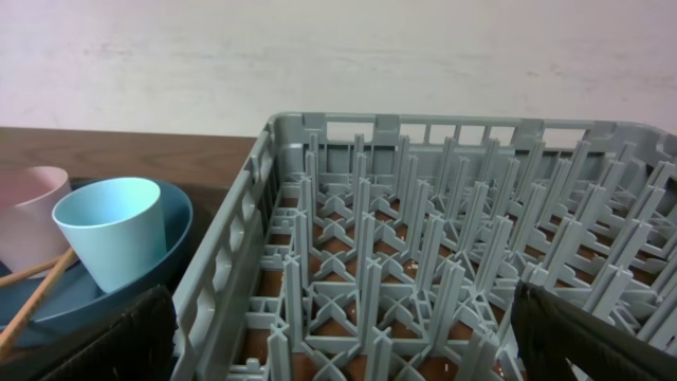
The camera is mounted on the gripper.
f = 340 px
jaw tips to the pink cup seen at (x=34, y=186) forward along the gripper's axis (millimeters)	208
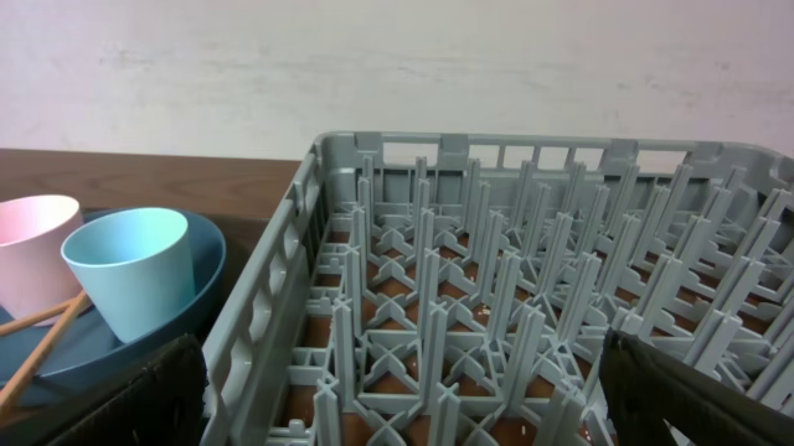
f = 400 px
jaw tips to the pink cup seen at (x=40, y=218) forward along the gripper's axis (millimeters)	208
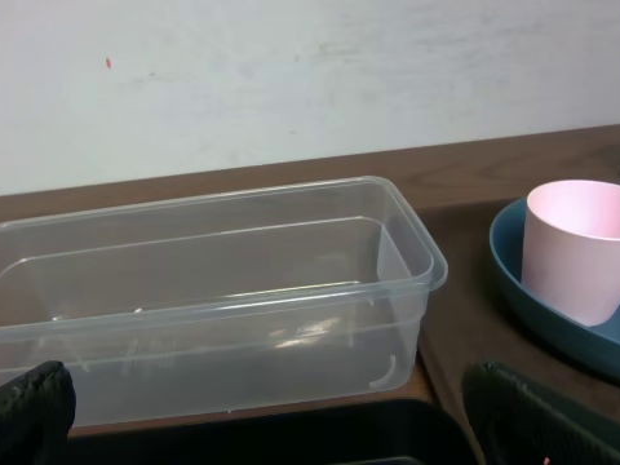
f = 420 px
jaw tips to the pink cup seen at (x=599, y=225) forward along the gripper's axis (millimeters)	187
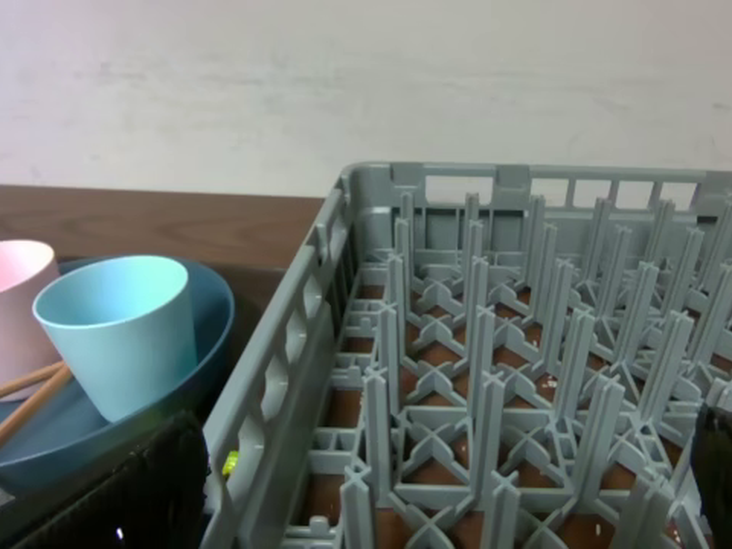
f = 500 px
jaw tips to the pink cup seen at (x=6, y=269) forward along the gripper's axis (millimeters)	208
